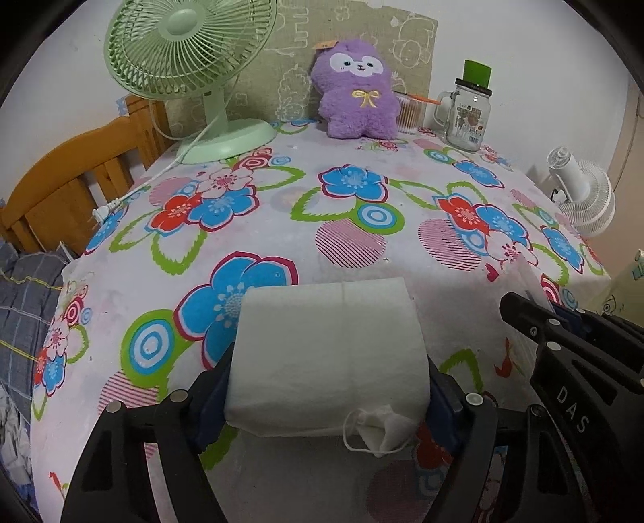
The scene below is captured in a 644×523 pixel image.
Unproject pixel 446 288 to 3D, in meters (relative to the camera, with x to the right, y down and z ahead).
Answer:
(0.086, 0.005, 0.162)

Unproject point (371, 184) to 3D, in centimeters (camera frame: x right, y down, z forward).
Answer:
(5.0, -10.4, 25.0)

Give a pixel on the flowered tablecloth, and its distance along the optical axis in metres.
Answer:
(281, 201), 0.225 metres

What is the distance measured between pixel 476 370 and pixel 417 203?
17.0cm

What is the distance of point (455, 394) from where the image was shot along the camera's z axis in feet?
0.237

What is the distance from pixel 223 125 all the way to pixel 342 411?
409 mm

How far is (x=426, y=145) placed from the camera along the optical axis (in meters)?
0.357

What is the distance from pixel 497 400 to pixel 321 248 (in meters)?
0.161

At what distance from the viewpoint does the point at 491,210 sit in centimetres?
23.5

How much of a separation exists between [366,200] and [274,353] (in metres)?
0.182

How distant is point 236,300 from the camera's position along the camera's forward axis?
0.502 ft

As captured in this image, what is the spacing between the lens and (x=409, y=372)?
0.273 feet

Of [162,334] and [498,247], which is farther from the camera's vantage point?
[498,247]

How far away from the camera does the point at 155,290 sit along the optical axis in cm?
15.6

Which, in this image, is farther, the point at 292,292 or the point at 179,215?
the point at 179,215

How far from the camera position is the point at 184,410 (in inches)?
2.49

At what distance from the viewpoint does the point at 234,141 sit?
0.305 meters

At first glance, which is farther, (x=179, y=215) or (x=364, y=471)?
(x=179, y=215)
